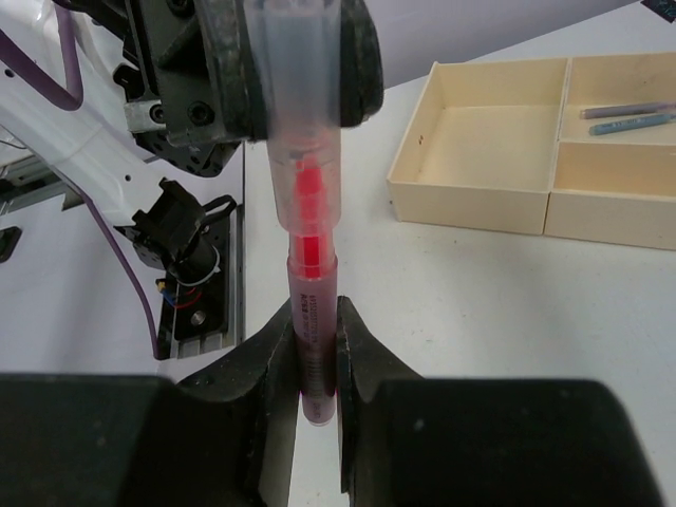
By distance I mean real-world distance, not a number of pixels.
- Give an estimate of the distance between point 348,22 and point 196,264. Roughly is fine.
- ~19 in
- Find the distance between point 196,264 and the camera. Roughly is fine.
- ~20 in
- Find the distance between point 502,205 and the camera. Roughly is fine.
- ~17 in
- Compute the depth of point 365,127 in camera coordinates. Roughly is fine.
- ~25 in
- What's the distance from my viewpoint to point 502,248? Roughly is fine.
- ~18 in
